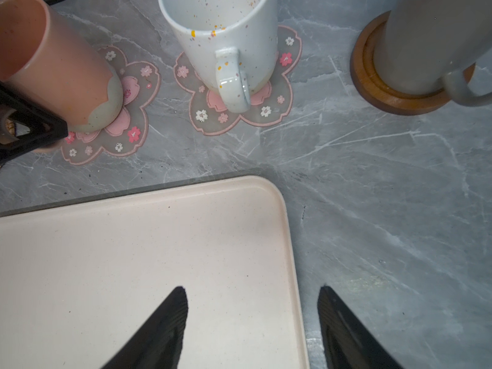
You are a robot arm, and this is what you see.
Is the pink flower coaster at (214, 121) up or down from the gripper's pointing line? In the gripper's frame, pointing straight at the pink flower coaster at (214, 121) requires the gripper to move up.
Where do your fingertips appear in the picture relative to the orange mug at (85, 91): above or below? The fingertips appear below the orange mug at (85, 91) in the picture.
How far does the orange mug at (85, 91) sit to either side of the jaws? With respect to the gripper tips, the lateral displacement of the orange mug at (85, 91) is 160 mm to the left.
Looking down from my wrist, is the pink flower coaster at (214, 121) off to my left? yes
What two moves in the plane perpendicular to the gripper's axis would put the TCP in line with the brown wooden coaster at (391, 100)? For a straight-on approach to the brown wooden coaster at (391, 100), shift the end effector 138 mm to the right and 60 mm up.
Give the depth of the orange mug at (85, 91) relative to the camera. The orange mug at (85, 91) sits 203 mm from the camera.
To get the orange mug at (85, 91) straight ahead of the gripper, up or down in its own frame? In the end effector's frame, pointing straight at the orange mug at (85, 91) requires the gripper to move up.
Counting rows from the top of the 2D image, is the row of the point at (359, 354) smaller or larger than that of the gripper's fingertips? The row number is larger for the point at (359, 354).
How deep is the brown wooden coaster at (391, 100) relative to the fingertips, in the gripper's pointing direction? The brown wooden coaster at (391, 100) lies ahead of the gripper tips, along the gripper axis, by 148 mm.
